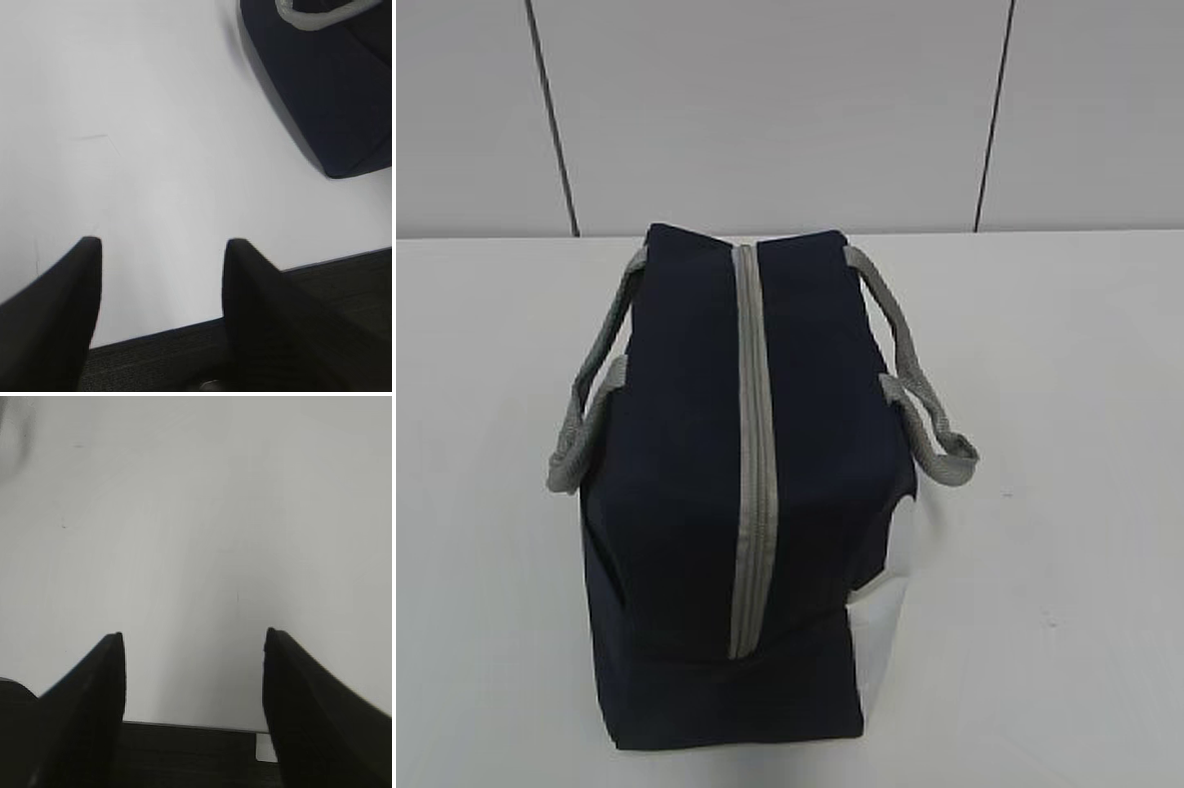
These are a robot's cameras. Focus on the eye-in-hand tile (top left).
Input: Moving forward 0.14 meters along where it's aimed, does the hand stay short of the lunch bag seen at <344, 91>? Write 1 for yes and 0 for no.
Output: 1
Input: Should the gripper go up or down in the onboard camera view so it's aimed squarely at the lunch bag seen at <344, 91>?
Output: Direction: up.
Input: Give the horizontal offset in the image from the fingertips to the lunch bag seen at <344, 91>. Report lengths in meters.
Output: From here, 0.147 meters right.
